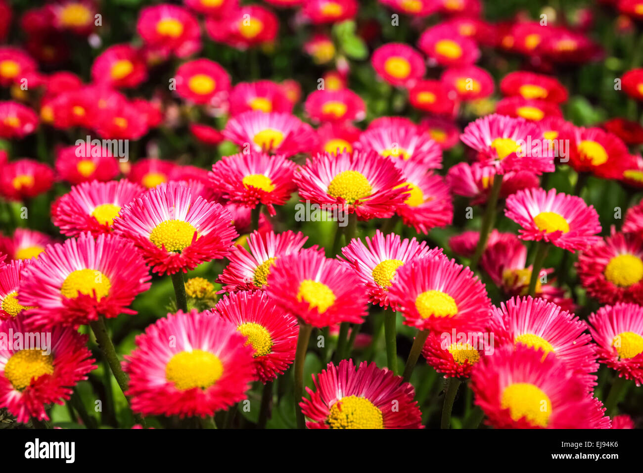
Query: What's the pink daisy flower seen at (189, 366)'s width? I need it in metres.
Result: About 0.035 metres.
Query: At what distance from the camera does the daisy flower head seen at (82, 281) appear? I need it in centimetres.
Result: About 24.7 centimetres.
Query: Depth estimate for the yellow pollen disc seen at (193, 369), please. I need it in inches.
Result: About 9.2 inches.
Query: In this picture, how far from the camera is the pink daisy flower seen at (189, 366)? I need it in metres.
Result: About 0.233 metres.
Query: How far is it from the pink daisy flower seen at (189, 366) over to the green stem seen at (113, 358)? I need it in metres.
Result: About 0.037 metres.
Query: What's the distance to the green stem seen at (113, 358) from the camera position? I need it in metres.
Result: About 0.259 metres.
